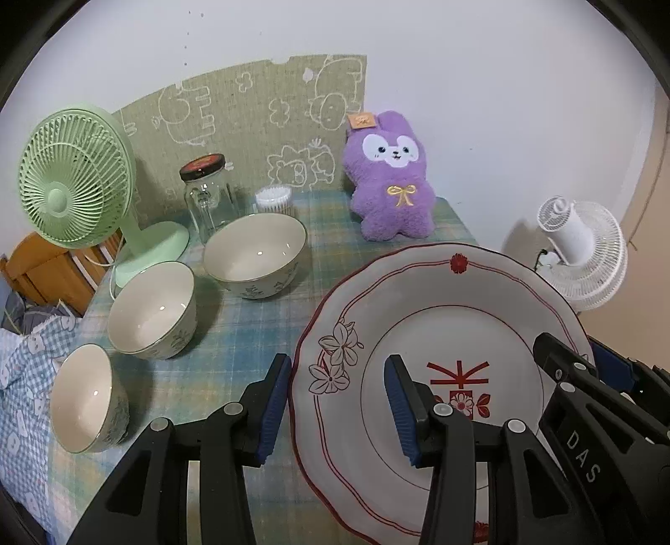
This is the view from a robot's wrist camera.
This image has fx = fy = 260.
How much further from the camera does point (x=216, y=216) appear to be than point (x=198, y=341)?
~6.4 cm
I want the one farther from the camera, point (x=244, y=248) or point (x=294, y=176).
Point (x=294, y=176)
Checking: how far is point (x=198, y=341) from point (x=244, y=248)?
~13.1 cm
In three-dimensional space, how far apart are point (x=226, y=460) and point (x=294, y=176)?
~47.8 cm
How far does point (x=463, y=402) sit from point (x=216, y=216)?
~36.9 cm
how far away is point (x=226, y=460) from the camera in this shot
~5.3 cm
Can you tell how far point (x=150, y=356) is from the camera?
~20.2 cm
Checking: how far is point (x=463, y=402) from my camera right now?
~12.0 cm
